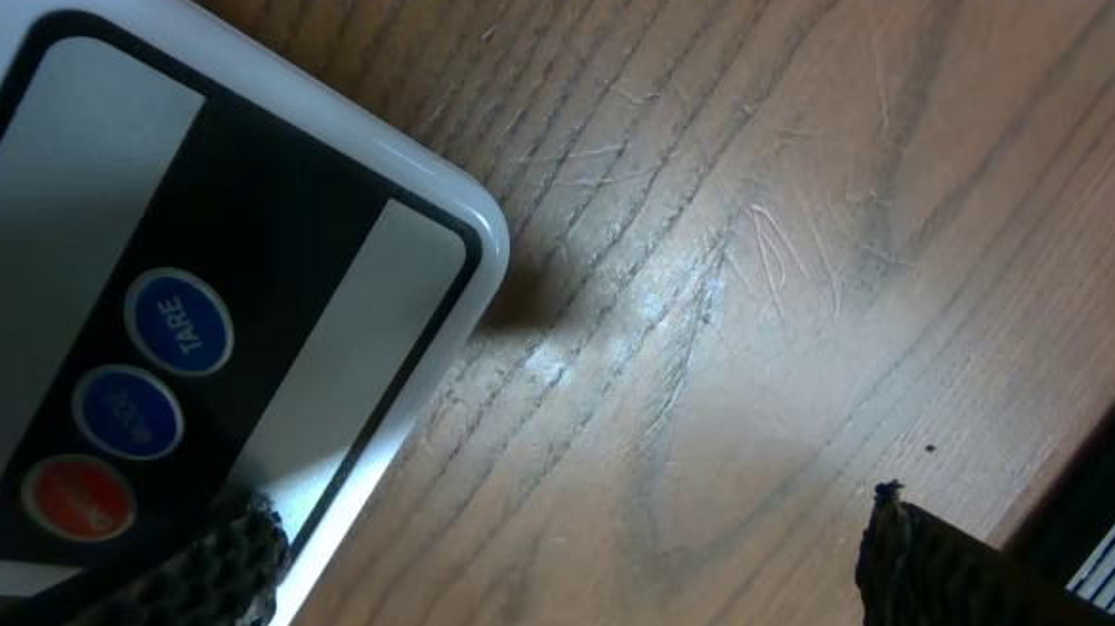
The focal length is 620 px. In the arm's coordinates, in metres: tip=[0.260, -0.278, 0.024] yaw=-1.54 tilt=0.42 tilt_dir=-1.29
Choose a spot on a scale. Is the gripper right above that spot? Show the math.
Scale: pixel (233, 258)
Spot straight below the gripper: (500, 426)
Gap right in the picture ≈ -0.041 m
Gap up in the picture ≈ 0.044 m
Picture right, in the arm's axes = (cos(yaw), sin(yaw)) = (cos(-1.54), sin(-1.54)) = (0.031, -1.000)
Picture up, in the arm's axes = (-sin(yaw), cos(yaw)) = (1.000, 0.031)
Move = gap right × picture right + gap up × picture up = -0.041 × (0.031, -1.000) + 0.044 × (1.000, 0.031) = (0.043, 0.042) m
Target = tip + move = (0.260, -0.278) + (0.043, 0.042) = (0.303, -0.236) m
Length of the move = √(0.043² + 0.042²) = 0.060 m
Lined up (within 0.02 m)? 0.060 ≥ 0.02, so no
